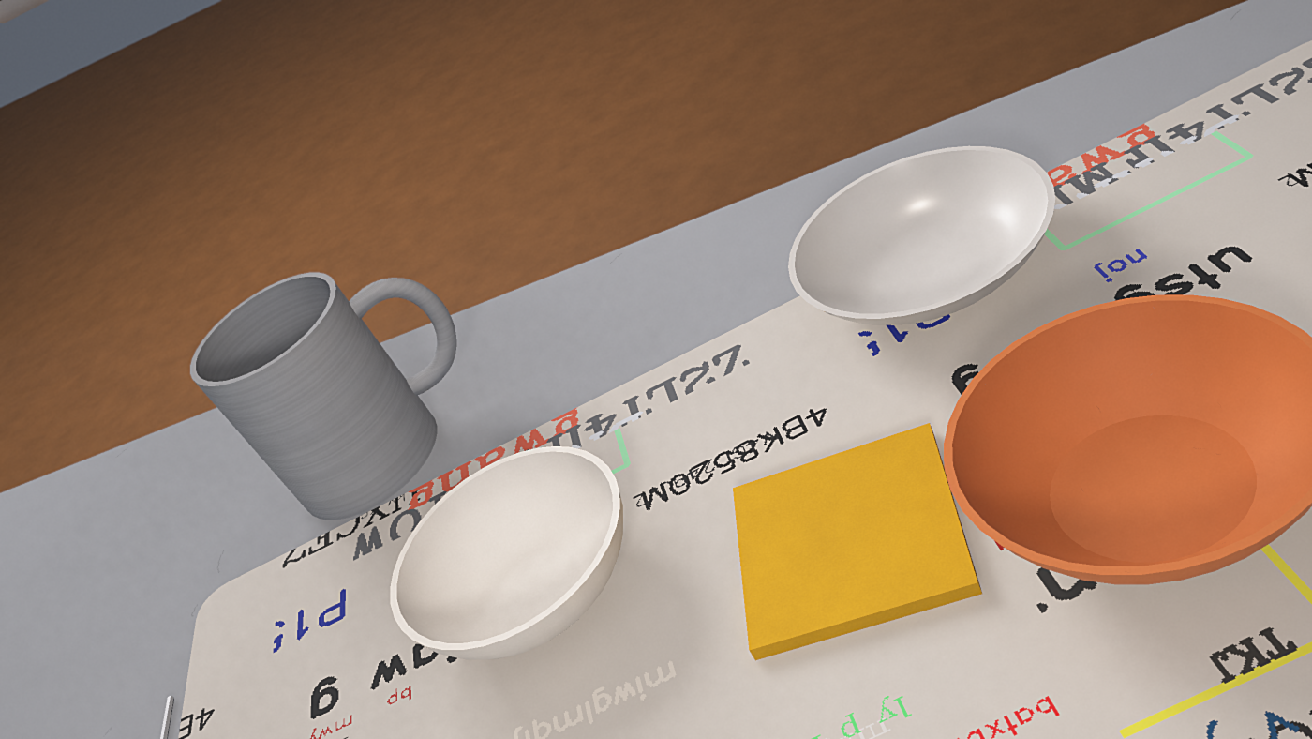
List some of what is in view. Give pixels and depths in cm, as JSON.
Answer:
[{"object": "bowl", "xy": [510, 555], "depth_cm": 51.6}, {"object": "mug", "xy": [325, 389], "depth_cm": 55.7}]

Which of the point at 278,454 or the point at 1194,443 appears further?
the point at 278,454

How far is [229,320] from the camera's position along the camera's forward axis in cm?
59.8

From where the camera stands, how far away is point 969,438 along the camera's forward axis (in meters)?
0.422

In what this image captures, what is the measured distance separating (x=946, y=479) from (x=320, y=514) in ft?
1.034

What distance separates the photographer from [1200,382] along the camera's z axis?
41.9 centimetres

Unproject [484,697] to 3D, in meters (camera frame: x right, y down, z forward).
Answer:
(-0.065, 0.125, 0.467)

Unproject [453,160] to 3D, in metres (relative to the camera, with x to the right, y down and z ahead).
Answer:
(-0.448, -0.460, 2.694)

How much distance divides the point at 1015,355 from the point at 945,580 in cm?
8.6

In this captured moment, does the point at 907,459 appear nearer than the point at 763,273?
Yes

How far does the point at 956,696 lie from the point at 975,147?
0.273 m

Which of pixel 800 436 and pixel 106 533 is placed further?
pixel 106 533

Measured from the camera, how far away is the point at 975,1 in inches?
87.74

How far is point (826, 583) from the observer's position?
43.0 centimetres

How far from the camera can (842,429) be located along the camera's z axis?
494mm

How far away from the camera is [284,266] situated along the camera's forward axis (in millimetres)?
2651

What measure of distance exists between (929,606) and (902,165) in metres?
0.241

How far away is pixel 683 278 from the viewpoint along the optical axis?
629 mm
